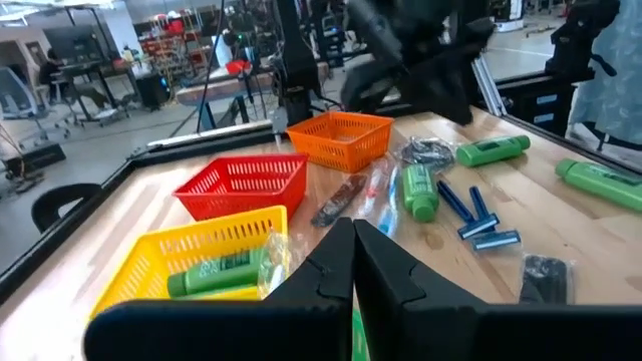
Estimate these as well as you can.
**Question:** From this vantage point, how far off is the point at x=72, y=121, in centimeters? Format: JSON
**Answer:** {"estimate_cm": 403.7}

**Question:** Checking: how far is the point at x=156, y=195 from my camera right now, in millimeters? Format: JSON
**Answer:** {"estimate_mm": 550}

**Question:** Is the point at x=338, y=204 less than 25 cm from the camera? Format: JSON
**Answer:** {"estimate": false}

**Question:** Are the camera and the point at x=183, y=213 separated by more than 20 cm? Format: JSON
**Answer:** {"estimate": true}

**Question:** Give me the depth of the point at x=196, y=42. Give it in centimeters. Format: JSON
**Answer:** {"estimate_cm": 404.1}

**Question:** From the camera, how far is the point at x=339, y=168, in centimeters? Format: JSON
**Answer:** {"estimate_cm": 51.0}

